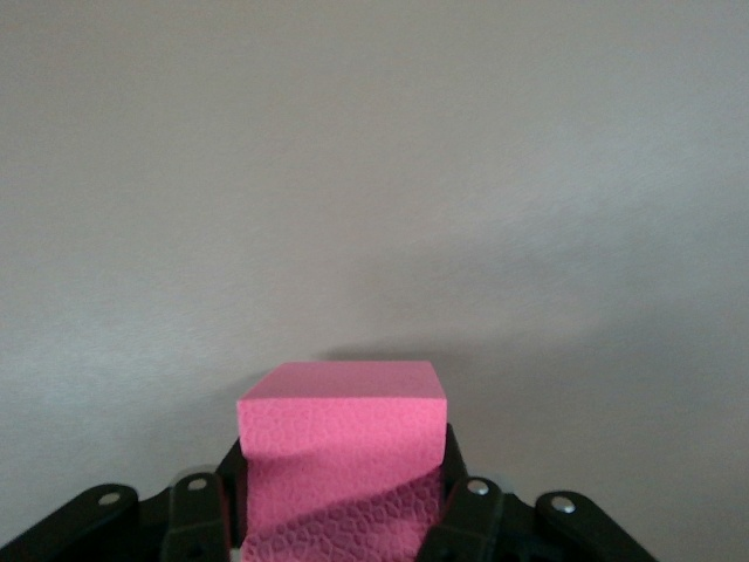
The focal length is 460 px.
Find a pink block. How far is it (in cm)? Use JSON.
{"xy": [342, 439], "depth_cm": 12.7}
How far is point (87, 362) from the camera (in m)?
0.207
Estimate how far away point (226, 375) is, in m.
0.209
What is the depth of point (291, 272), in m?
0.213
